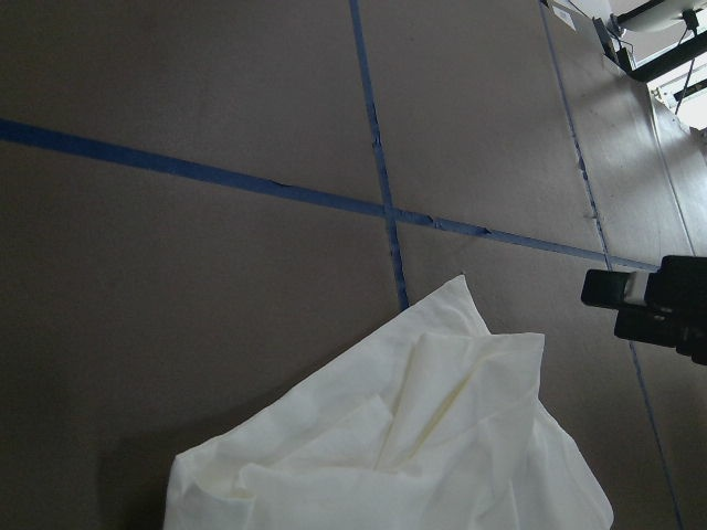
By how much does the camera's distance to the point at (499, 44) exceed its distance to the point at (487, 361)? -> 0.252m
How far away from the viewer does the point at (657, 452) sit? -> 0.585m
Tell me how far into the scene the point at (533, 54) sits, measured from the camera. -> 0.683m
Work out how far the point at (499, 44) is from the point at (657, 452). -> 0.511m
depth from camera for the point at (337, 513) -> 0.256m
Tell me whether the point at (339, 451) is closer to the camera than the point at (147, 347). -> no
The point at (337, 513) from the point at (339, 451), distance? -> 0.041m
